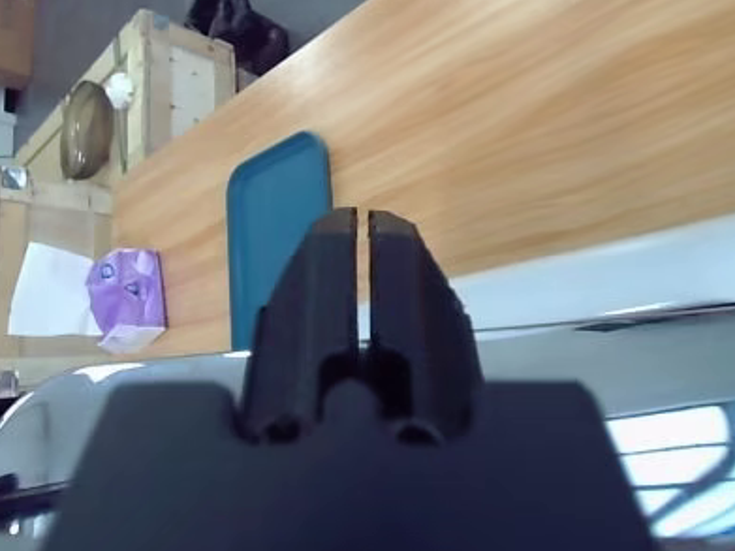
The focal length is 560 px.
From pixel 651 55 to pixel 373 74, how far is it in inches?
9.56

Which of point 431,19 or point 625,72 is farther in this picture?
point 431,19

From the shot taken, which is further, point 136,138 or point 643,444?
point 136,138

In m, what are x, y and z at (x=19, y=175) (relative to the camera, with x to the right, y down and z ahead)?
(-0.659, -0.189, 1.030)

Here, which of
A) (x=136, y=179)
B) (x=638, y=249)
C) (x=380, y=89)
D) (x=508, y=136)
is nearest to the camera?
(x=638, y=249)

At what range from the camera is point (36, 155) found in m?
1.809

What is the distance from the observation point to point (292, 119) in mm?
589

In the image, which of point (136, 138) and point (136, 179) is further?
point (136, 138)

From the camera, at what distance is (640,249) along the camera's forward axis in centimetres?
15.3

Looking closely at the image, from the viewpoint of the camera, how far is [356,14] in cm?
53.0

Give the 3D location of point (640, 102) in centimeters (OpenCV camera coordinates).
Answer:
(17.0, -10.8, 34.9)

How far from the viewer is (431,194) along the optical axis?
1.494 feet

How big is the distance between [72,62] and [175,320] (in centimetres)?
330.1

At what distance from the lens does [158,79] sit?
49.43 inches

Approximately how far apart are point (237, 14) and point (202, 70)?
379 mm

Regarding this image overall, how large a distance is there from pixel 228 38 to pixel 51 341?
1052 mm

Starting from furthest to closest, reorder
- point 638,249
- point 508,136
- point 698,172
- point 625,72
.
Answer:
point 508,136, point 625,72, point 698,172, point 638,249

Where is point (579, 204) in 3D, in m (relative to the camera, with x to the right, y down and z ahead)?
(0.140, -0.047, 0.371)

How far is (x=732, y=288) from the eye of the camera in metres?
0.127

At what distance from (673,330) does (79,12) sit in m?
4.010

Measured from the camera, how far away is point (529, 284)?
0.556 feet

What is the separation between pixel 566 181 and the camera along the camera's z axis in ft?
1.240

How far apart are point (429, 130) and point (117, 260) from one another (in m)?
0.487
